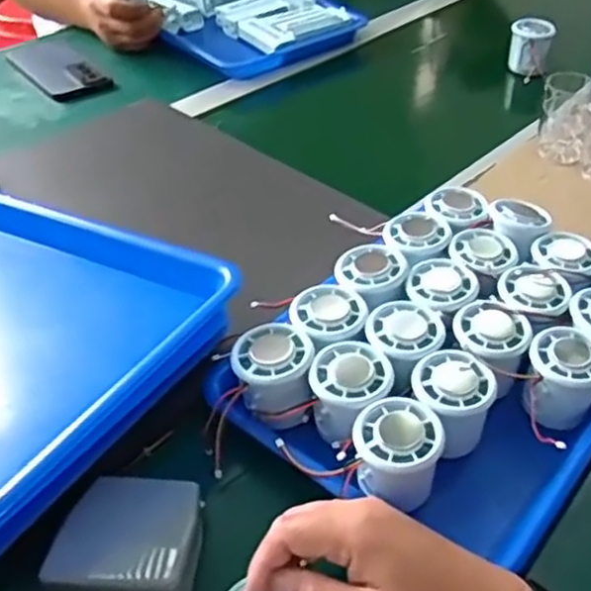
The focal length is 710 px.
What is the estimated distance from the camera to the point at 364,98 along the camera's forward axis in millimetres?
1998

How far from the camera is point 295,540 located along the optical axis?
1.188 feet

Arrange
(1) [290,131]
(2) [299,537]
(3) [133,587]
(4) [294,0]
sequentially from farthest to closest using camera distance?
1. (1) [290,131]
2. (4) [294,0]
3. (3) [133,587]
4. (2) [299,537]

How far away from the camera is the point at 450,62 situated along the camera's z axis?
2016 mm

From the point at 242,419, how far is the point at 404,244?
7.93 inches

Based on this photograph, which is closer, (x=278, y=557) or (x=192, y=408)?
(x=278, y=557)

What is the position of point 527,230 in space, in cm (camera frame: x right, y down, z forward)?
(19.7, -5.5, 58.6)

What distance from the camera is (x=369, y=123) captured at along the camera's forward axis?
2.029 m

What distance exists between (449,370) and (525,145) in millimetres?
417

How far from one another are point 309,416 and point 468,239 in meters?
0.203

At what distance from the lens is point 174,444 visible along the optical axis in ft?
1.669

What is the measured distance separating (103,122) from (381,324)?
49.1cm

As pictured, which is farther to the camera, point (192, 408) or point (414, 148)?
point (414, 148)

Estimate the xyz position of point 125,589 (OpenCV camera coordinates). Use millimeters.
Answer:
(-92, 162, 403)

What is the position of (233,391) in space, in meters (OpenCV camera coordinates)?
(-0.041, 0.066, 0.497)

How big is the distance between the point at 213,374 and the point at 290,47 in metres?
0.601

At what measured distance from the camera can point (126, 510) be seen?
17.65 inches

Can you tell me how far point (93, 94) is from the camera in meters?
0.923

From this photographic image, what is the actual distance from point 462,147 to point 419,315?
5.329 feet

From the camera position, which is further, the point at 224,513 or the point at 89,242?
the point at 89,242

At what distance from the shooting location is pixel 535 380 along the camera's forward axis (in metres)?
0.486

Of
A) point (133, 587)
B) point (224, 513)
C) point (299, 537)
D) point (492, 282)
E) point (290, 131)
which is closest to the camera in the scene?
point (299, 537)

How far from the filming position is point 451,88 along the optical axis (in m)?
2.021
